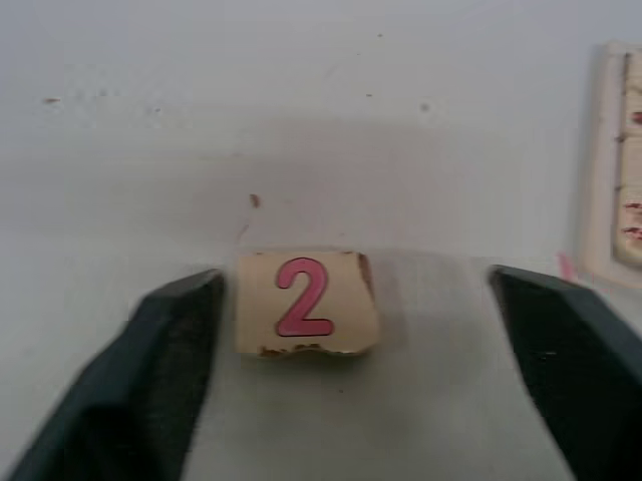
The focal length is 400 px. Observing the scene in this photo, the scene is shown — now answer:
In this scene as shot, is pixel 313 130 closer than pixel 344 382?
No

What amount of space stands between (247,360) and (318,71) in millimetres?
108

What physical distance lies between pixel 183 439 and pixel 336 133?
10.1cm

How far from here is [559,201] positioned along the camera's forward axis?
128 millimetres

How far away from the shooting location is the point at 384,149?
13.3cm

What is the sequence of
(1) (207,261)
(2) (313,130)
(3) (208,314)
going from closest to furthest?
1. (3) (208,314)
2. (1) (207,261)
3. (2) (313,130)

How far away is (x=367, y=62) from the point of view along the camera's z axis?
153 millimetres

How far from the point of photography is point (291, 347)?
0.300ft

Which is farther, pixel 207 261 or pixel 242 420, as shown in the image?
pixel 207 261

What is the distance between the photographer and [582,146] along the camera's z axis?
141mm

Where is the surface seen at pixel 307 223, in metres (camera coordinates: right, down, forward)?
(-0.004, -0.005, 0.117)

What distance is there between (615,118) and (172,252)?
0.539ft

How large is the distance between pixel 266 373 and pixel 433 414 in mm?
41

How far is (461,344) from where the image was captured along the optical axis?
103mm

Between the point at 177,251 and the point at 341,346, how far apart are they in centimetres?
5.3

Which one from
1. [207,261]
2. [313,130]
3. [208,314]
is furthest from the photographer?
[313,130]

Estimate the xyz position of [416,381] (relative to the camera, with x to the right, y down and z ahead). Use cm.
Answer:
(2.3, 3.5, 9.7)

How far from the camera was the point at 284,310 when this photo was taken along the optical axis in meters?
0.10

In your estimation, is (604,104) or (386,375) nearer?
(386,375)

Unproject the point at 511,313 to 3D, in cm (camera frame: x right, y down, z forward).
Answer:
(4.3, 1.6, 8.9)

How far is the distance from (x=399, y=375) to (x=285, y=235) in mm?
49

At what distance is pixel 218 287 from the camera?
0.321 feet

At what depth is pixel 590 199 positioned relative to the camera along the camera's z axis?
0.13m
